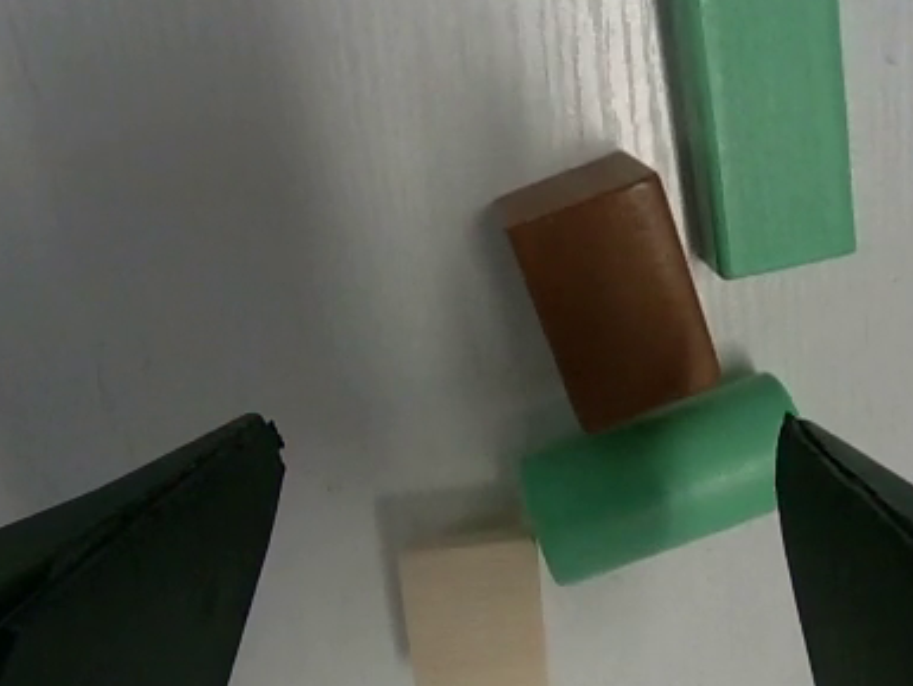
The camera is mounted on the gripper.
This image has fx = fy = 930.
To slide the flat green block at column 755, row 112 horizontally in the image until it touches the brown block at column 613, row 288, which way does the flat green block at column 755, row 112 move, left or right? left
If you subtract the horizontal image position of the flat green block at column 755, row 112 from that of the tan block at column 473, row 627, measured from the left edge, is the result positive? no
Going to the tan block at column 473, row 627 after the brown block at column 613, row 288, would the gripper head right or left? left
